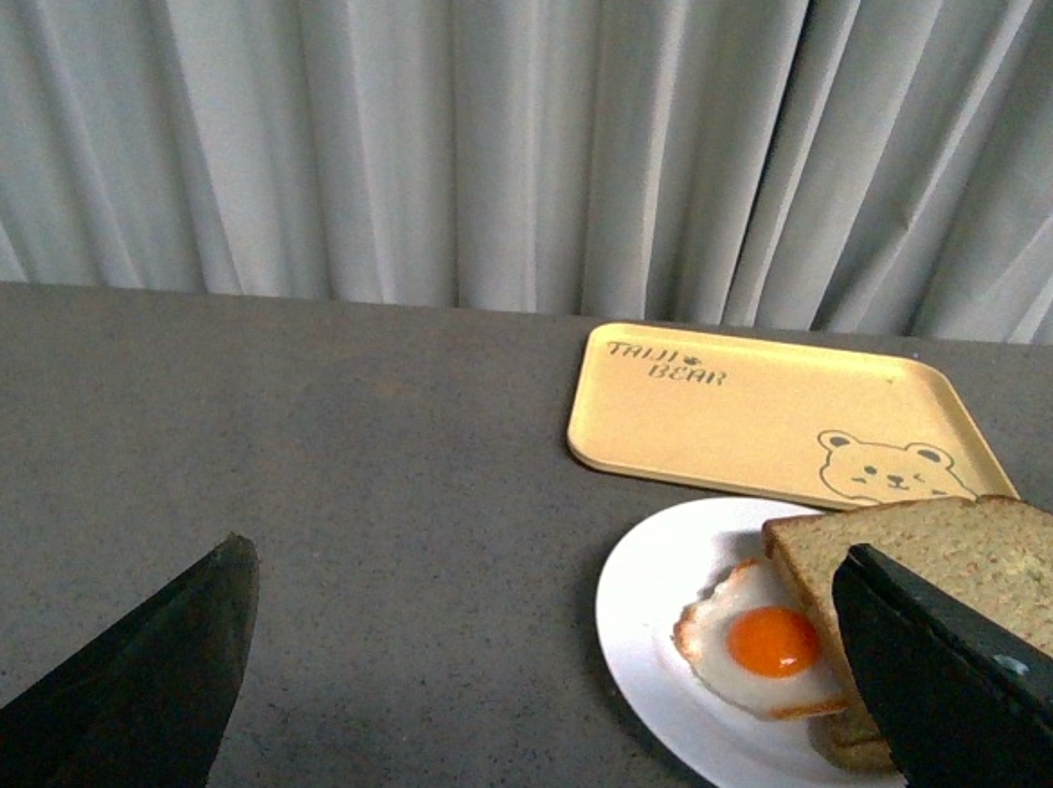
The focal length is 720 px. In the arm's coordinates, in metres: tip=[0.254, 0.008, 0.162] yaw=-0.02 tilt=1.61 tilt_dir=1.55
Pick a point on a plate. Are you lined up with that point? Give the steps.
Plate: at (666, 644)
Where the gripper would land if lowered straight down: below the image
Gap right in the image ≈ 0.099 m
Gap up in the image ≈ 0.197 m
Image right, in the arm's axes = (cos(yaw), sin(yaw)) = (cos(-0.02), sin(-0.02)) = (1.000, -0.020)
Image up, in the arm's axes = (-sin(yaw), cos(yaw)) = (0.020, 1.000)
Move = gap right · image right + gap up · image up = 0.099 · (1.000, -0.020) + 0.197 · (0.020, 1.000) = (0.103, 0.195) m
Goal = tip + move = (0.254, 0.008) + (0.103, 0.195) = (0.357, 0.203) m
Distance to move = √(0.103² + 0.195²) = 0.221 m
Lined up (within 0.02 m)? 0.221 ≥ 0.02, so no
